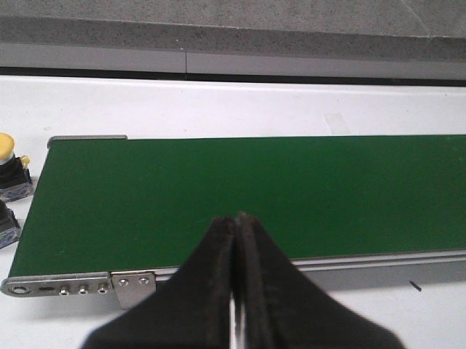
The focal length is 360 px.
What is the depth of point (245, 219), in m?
0.111
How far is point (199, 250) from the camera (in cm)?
9.2
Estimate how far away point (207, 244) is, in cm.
9.5
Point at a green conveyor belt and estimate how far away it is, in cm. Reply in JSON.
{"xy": [120, 203], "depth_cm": 32.7}
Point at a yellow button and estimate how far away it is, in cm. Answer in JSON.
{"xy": [7, 142], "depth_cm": 35.8}
